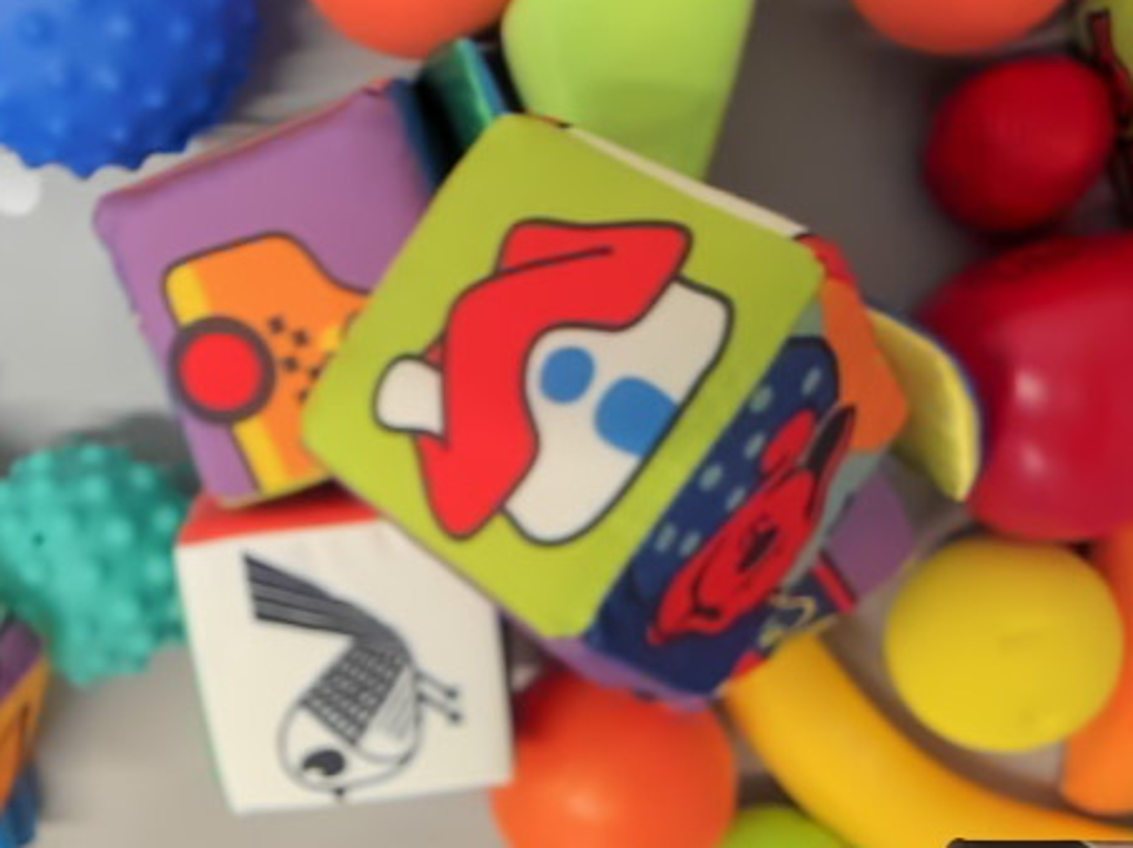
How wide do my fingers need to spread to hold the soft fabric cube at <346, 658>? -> ~7.8 cm.
